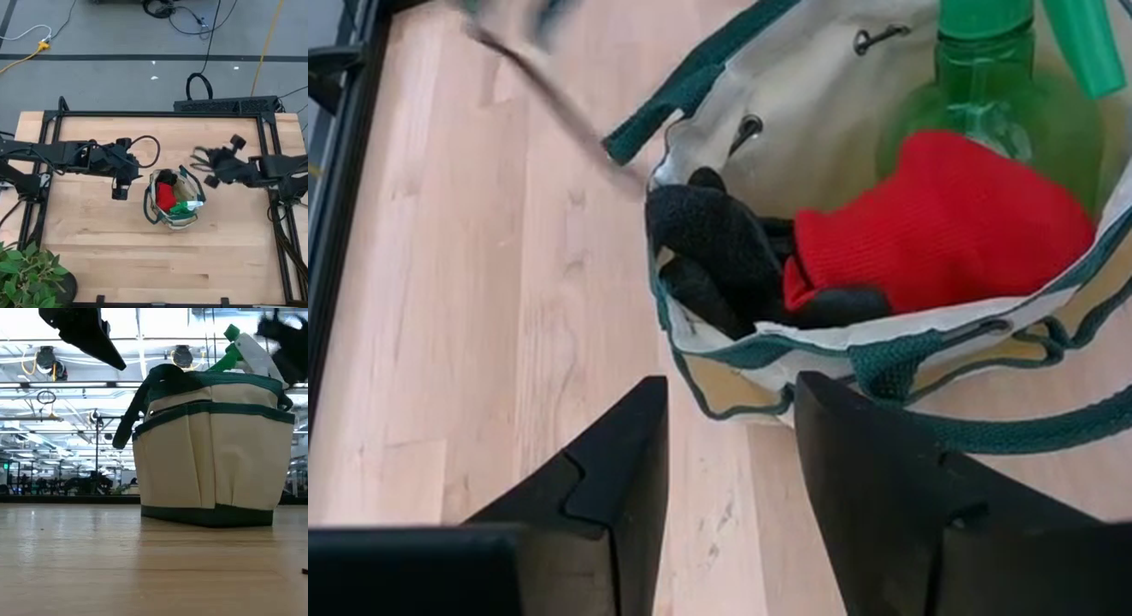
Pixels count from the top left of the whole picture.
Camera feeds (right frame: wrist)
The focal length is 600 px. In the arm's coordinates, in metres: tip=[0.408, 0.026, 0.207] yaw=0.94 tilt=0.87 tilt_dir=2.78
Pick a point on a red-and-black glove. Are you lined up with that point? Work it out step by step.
Red-and-black glove: at (926, 229)
Spot straight below the gripper: (825, 520)
Error right in the image: about 0.052 m
Error up in the image: about 0.075 m
Image right, in the arm's axes = (cos(yaw), sin(yaw)) = (cos(0.94), sin(0.94)) = (0.590, 0.808)
Image up, in the arm's axes = (-sin(yaw), cos(yaw)) = (-0.808, 0.590)
Move = error right * image right + error up * image up = 0.052 * (0.590, 0.808) + 0.075 * (-0.808, 0.590) = (-0.030, 0.086) m
New position = tip + move = (0.408, 0.026) + (-0.030, 0.086) = (0.378, 0.112) m
Distance to move = sqrt((-0.030)^2 + 0.086^2) = 0.091 m
Lined up (within 0.02 m)? 0.091 >= 0.02, so no
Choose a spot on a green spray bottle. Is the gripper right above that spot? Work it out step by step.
Green spray bottle: at (990, 82)
Spot straight below the gripper: (825, 520)
Error right in the image: about 0.086 m
Error up in the image: about 0.136 m
Image right, in the arm's axes = (cos(yaw), sin(yaw)) = (cos(0.94), sin(0.94)) = (0.590, 0.808)
Image up, in the arm's axes = (-sin(yaw), cos(yaw)) = (-0.808, 0.590)
Move = error right * image right + error up * image up = 0.086 * (0.590, 0.808) + 0.136 * (-0.808, 0.590) = (-0.059, 0.150) m
New position = tip + move = (0.408, 0.026) + (-0.059, 0.150) = (0.349, 0.176) m
Distance to move = sqrt((-0.059)^2 + 0.150^2) = 0.161 m
Lined up (within 0.02 m)? 0.161 >= 0.02, so no
